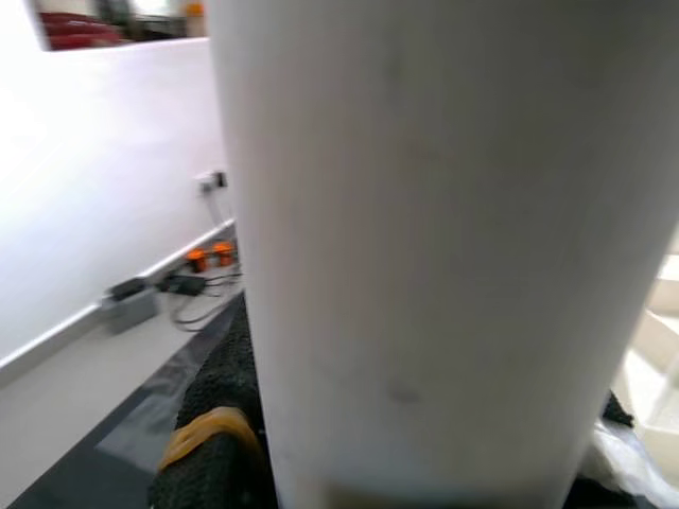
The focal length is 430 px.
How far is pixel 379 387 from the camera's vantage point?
56mm

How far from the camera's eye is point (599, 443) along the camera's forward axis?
0.209 ft

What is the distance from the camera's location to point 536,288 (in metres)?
0.049

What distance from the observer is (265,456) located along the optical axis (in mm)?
65

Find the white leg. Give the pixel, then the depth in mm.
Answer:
(423, 265), 48 mm

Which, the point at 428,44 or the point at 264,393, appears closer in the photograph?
the point at 428,44

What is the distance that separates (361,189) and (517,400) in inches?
1.35

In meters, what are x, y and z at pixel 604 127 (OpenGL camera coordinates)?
(0.027, 0.012, -0.044)

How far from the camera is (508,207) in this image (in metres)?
0.046

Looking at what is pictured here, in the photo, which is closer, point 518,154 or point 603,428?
point 518,154

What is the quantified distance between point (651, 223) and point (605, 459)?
0.037 metres

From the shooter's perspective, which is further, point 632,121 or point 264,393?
point 264,393

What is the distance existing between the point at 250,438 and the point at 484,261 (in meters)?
0.043

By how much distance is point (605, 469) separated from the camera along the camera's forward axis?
0.063 m

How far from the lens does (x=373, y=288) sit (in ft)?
0.167

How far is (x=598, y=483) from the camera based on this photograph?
0.063m

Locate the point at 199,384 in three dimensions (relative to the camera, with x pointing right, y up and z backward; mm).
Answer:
(-22, -22, -67)
